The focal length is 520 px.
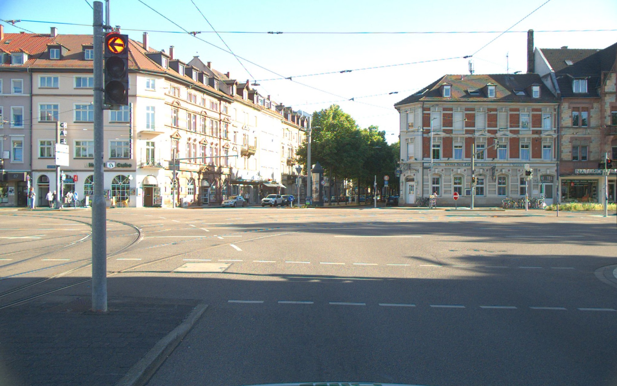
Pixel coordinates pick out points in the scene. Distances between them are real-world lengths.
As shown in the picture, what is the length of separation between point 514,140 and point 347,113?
22168 mm

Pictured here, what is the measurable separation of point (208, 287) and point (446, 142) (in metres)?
53.2

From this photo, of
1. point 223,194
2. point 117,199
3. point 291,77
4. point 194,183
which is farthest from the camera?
point 223,194

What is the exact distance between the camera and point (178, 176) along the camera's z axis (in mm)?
62049

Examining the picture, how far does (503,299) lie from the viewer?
752 cm

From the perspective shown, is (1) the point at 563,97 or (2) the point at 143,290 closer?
(2) the point at 143,290

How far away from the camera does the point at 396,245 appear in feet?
46.9

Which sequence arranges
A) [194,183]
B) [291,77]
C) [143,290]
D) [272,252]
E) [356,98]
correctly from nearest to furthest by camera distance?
[143,290] < [272,252] < [291,77] < [356,98] < [194,183]

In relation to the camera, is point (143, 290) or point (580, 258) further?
point (580, 258)

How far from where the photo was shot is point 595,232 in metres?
19.3

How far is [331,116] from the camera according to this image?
68445 millimetres

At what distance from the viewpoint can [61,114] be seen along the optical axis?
5703 centimetres

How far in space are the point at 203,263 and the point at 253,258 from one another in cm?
120

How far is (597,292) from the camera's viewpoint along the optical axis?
8.24 m

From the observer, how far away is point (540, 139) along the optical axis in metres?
58.0

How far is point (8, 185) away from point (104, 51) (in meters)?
73.4

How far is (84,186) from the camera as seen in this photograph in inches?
2250

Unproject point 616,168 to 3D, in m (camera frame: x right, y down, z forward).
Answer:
(32.84, -2.23, 56.20)

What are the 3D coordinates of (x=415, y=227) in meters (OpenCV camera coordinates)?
(4.08, 1.43, 20.72)

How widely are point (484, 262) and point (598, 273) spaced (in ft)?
7.18

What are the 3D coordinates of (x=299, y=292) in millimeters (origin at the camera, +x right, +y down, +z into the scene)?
(-204, 1449, 7694)

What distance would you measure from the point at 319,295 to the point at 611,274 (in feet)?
20.3

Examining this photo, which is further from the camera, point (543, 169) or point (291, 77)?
point (543, 169)
